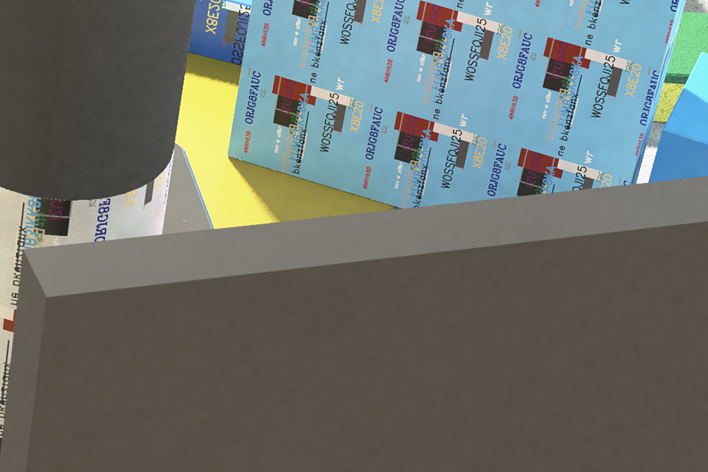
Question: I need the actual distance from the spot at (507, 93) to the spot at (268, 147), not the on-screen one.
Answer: They're about 0.13 metres apart.

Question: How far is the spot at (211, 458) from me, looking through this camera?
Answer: Roughly 0.71 metres from the viewpoint.

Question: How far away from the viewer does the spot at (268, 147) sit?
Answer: Depth: 1.27 metres.

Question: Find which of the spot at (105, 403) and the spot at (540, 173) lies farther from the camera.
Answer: The spot at (540, 173) is further away.

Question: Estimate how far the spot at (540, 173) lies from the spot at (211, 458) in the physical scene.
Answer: Somewhere around 0.55 metres.

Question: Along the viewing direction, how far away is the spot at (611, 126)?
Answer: Roughly 1.21 metres.

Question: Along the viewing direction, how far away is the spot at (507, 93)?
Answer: Estimated at 1.22 metres.

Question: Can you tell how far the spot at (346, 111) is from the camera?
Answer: Its depth is about 1.25 metres.

